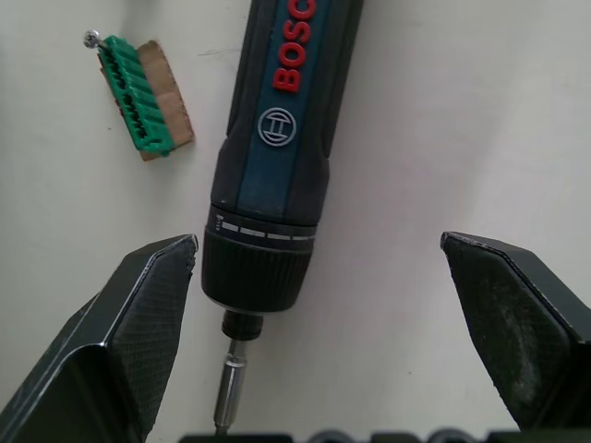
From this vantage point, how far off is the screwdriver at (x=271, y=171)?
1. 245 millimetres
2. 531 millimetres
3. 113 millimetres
3
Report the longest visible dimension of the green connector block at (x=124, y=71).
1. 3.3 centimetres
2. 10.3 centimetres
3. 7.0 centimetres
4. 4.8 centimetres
4
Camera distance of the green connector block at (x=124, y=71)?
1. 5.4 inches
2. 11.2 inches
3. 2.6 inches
1
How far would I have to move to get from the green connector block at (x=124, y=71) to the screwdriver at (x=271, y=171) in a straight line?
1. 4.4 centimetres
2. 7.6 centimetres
2
